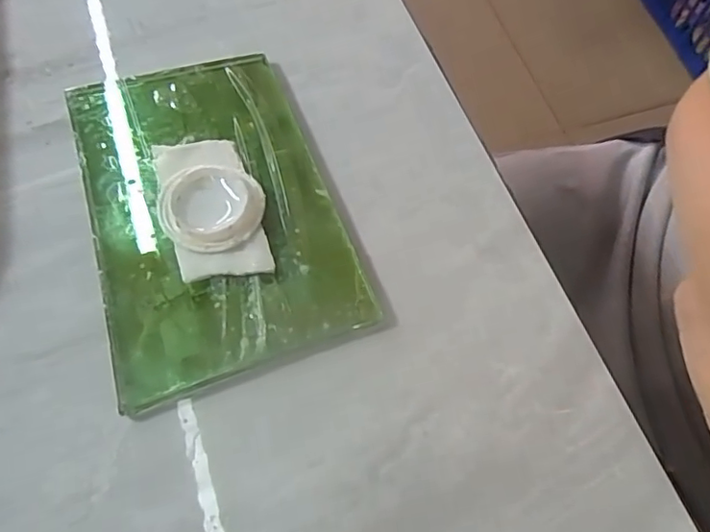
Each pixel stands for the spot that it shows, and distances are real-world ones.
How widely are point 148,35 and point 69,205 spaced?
70 millimetres

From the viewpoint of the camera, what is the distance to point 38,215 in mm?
166

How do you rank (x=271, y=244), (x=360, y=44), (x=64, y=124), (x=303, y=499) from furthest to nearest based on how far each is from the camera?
(x=360, y=44) > (x=64, y=124) > (x=271, y=244) > (x=303, y=499)

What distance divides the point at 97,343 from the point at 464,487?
0.328 ft

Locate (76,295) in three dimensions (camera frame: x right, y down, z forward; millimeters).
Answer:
(-76, 8, 155)

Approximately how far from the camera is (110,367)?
0.146 m

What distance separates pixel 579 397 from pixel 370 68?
0.126 meters

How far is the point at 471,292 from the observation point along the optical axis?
159 millimetres

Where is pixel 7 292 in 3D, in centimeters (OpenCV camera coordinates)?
(-9.4, 0.7, 15.4)

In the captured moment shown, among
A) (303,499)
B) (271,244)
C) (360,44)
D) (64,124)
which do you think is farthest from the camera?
(360,44)

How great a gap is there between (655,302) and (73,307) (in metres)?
0.278

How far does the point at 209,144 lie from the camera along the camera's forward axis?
170mm

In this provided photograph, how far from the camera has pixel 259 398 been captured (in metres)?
0.144

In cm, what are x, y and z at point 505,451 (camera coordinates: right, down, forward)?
(3.7, 4.6, 14.0)

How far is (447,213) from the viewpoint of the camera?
170 millimetres

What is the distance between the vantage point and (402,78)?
0.194 meters

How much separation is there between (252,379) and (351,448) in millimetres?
31

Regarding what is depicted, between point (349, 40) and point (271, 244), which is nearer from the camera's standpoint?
point (271, 244)

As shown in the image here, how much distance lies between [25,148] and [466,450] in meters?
0.157

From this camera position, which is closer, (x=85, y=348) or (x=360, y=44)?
(x=85, y=348)

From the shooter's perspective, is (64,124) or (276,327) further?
(64,124)

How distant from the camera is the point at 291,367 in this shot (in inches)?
5.82

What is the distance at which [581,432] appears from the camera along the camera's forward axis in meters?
0.142
